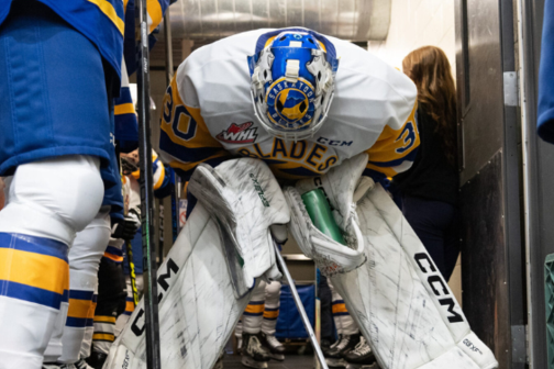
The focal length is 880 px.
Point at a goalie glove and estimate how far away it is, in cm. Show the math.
Location: (243, 213)
Opposite edges: (229, 160), (261, 275)
Size in pixels = sqrt((261 - 229)^2 + (275 - 160)^2) = 119 px
Real size ≈ 29.8 cm
Depth = focal length * real size / size in pixels = 880 * 29.8 / 119 = 220.4 cm
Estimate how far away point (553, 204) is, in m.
2.353
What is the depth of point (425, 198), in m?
3.016
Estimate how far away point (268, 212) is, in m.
2.221
